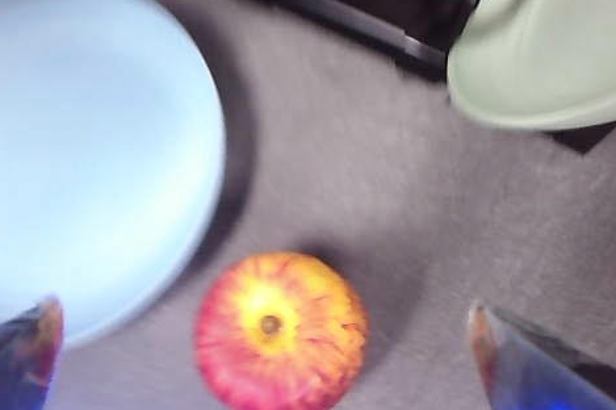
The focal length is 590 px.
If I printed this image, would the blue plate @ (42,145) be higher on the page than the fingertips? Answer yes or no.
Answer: Yes
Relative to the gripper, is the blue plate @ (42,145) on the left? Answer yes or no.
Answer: Yes
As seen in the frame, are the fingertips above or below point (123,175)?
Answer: Below
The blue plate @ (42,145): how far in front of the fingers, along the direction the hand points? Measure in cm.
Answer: 20.5 centimetres
